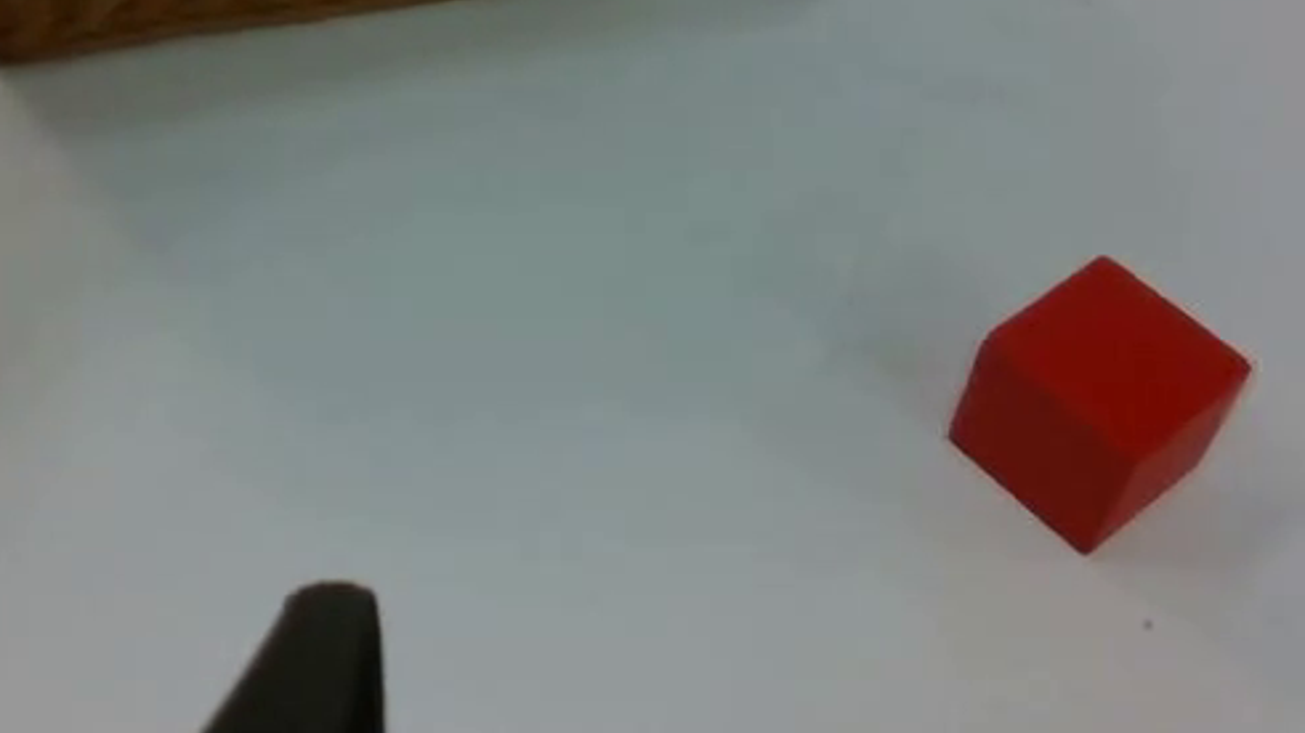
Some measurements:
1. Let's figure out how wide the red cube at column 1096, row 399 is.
About 6 centimetres.
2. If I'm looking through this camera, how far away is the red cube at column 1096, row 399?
About 41 centimetres.
